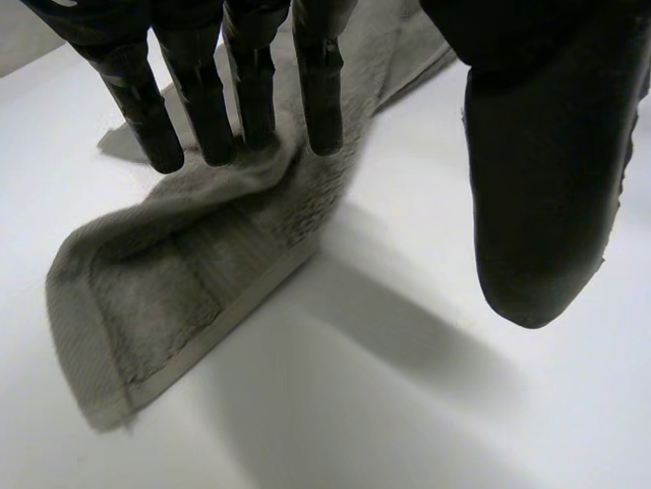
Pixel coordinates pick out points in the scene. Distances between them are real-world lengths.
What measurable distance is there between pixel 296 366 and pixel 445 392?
5.6 centimetres

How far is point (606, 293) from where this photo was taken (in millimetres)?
151

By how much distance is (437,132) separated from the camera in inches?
8.63

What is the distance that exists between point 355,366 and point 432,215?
0.080 metres

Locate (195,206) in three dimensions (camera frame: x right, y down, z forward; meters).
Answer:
(-0.069, -0.022, 0.210)

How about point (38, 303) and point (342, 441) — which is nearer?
point (342, 441)

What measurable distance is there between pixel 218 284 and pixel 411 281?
0.088 metres

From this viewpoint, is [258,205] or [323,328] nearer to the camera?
[323,328]

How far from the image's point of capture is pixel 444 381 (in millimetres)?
142

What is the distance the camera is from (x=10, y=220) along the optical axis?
0.937ft

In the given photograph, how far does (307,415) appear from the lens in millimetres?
144

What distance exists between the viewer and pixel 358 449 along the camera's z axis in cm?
13.4

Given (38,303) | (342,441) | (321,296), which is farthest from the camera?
(38,303)

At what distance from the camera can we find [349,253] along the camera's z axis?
18.2 cm

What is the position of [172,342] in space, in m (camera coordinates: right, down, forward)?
(-0.067, 0.041, 0.172)

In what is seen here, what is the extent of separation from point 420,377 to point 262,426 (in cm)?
6.0

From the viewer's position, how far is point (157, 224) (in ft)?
0.679
